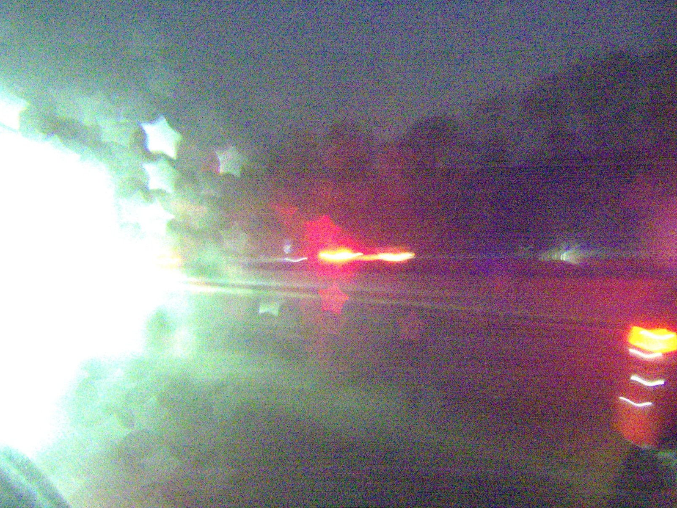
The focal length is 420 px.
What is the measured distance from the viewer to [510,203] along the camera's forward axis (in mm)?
44676

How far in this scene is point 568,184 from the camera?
41150mm

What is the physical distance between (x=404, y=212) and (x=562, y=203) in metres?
20.3

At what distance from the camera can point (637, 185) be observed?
1426 inches

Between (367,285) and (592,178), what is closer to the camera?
(367,285)

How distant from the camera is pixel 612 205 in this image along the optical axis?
3500cm

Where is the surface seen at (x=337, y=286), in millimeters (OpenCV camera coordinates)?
(-27, 1077, 14484)

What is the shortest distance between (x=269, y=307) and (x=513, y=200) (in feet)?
125

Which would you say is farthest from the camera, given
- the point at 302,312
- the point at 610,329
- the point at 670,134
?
the point at 302,312

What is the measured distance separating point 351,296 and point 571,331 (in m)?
6.67

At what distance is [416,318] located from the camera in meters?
9.97

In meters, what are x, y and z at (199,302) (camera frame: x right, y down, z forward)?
(-4.91, 1.65, 15.20)

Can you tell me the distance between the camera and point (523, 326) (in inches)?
385

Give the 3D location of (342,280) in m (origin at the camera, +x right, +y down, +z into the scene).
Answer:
(0.12, 0.88, 14.43)

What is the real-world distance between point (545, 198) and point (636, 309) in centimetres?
4203

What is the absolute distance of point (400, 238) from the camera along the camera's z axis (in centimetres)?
4801

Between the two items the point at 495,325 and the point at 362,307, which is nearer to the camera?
the point at 495,325

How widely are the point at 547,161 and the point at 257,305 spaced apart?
47.6m

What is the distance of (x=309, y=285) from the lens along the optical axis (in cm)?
1561

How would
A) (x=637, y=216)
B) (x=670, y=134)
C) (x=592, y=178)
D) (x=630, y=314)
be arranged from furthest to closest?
(x=592, y=178), (x=637, y=216), (x=670, y=134), (x=630, y=314)

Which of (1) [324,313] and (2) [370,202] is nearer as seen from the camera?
(1) [324,313]

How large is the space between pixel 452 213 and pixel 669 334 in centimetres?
4662

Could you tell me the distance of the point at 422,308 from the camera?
38.9 ft
